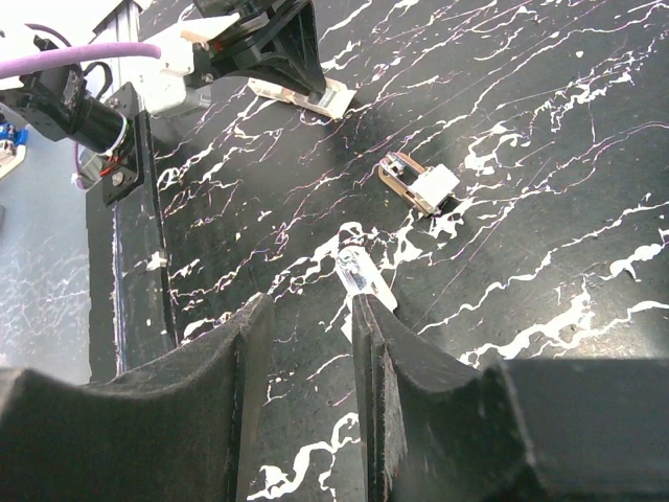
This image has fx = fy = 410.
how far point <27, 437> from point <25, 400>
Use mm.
3 mm
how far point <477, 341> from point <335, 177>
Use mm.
183 mm
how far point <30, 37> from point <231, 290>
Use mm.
345 mm
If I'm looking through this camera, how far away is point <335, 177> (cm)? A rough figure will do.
36 cm
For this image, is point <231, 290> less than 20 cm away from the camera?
no
